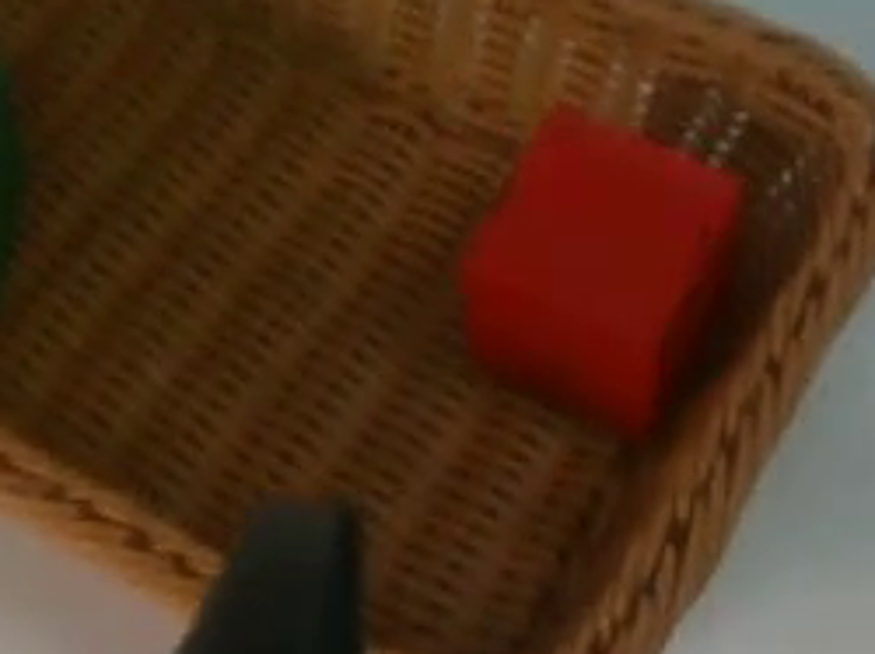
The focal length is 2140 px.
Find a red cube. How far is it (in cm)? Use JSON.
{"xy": [596, 267], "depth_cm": 47.8}
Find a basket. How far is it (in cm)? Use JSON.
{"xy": [285, 57], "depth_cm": 58.5}
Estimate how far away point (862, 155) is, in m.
0.490
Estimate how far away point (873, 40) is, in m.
0.598
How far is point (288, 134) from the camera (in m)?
0.569
